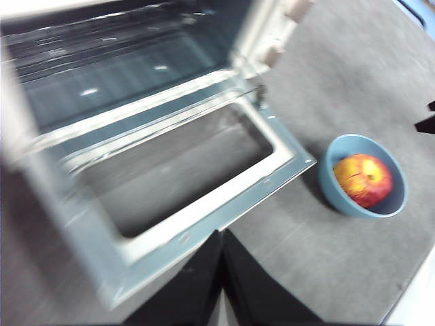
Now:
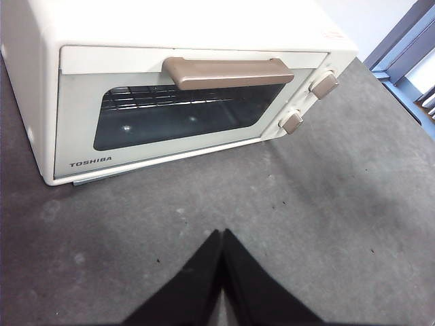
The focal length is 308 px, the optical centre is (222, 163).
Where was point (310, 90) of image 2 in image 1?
[286, 14]
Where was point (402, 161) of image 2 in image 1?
[401, 74]
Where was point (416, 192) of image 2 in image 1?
[418, 106]
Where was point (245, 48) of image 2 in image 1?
out of view
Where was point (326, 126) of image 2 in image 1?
[316, 49]
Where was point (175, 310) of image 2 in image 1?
on the gripper
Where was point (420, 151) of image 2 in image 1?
[421, 60]
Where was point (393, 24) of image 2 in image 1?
out of view
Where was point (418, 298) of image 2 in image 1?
[419, 215]
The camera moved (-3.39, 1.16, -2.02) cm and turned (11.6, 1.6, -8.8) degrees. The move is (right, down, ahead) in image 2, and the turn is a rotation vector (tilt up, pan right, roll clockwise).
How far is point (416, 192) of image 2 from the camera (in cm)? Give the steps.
In image 1: (418, 106)
Lens distortion: small
With the camera's turn undone = (418, 106) rotated by (-11.6, -1.6, 8.8) degrees = (406, 198)
Shift in x = 406 − 416 = -10 px
Pixels from centre = 406 − 222 = 184 px
Depth = (focal length × move right − pixels from centre × move ahead) ÷ shift = (308 × (-3.39) − 184 × (-2.02)) ÷ (-10) = (-1044.12 − (-371.68)) ÷ (-10) = -672.44 ÷ (-10) = 67.2 cm
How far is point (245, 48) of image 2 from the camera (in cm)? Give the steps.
In image 1: out of view, so can't triangulate
Depth ≈ 28.3 cm
